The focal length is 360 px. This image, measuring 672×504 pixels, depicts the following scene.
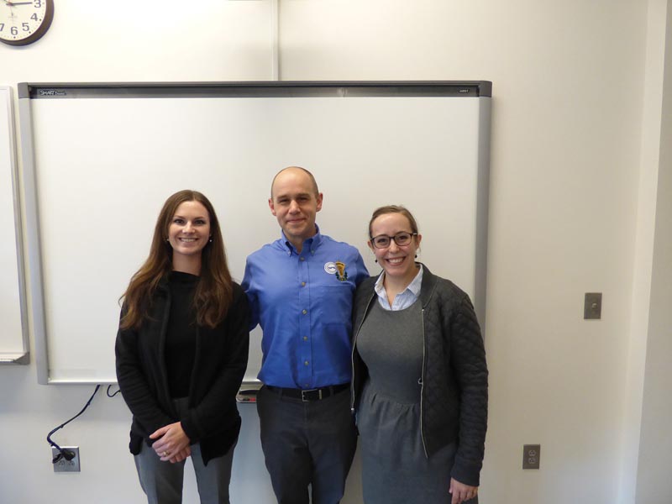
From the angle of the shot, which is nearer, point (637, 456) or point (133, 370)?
point (133, 370)

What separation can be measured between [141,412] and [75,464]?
0.95 m

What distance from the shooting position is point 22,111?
156 centimetres

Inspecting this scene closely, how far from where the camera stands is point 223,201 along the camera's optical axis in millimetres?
1604

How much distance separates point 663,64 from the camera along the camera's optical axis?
5.07 ft

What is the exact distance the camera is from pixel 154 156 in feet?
5.20

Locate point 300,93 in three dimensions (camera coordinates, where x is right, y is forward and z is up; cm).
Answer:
(-16, 157, 69)

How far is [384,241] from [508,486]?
147 centimetres

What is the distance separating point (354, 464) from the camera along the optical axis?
5.51 ft

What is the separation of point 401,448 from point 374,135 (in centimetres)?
121

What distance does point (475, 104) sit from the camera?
1566mm

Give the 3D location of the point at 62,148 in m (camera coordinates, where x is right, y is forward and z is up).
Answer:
(-1.20, 1.58, 0.46)

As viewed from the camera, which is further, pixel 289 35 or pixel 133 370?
pixel 289 35

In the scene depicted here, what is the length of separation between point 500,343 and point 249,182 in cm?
137

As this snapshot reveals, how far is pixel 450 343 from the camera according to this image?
1.11 metres

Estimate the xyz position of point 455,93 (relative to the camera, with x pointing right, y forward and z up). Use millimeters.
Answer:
(521, 1566, 689)

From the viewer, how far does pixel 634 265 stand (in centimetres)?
167

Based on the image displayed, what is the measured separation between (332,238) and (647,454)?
1783mm

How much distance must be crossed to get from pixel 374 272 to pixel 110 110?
1356mm

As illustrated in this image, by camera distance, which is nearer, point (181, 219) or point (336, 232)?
point (181, 219)

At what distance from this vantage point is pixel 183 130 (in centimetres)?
157
